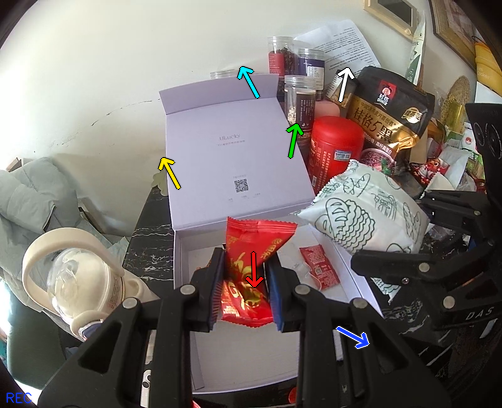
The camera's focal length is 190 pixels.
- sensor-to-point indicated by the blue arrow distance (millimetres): 42
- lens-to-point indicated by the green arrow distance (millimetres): 332
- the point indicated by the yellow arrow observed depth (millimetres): 544
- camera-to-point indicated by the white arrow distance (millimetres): 344
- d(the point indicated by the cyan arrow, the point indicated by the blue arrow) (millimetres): 511
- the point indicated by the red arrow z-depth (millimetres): 96
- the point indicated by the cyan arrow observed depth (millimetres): 389
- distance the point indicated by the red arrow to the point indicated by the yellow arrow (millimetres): 546
